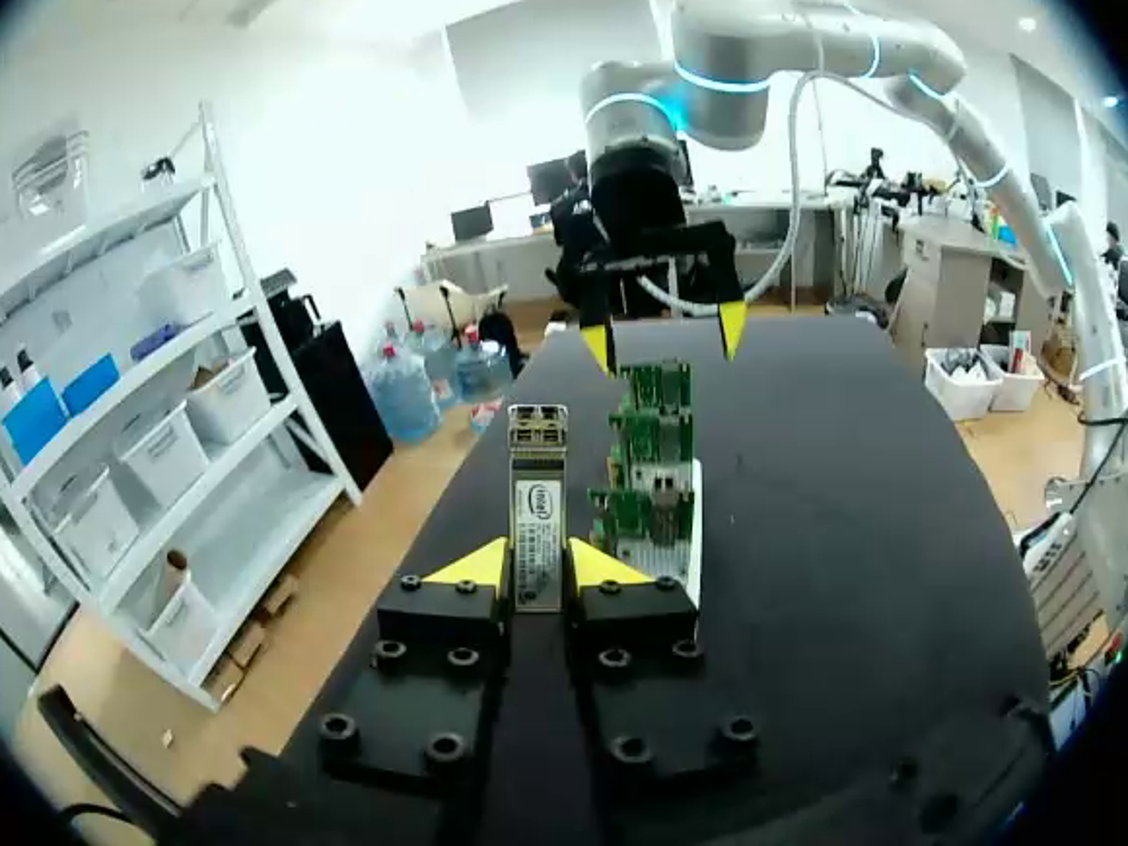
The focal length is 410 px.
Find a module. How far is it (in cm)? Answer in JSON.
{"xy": [644, 510], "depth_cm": 23.5}
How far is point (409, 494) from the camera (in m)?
1.653
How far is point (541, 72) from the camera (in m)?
2.397
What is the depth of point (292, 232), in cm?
179.6
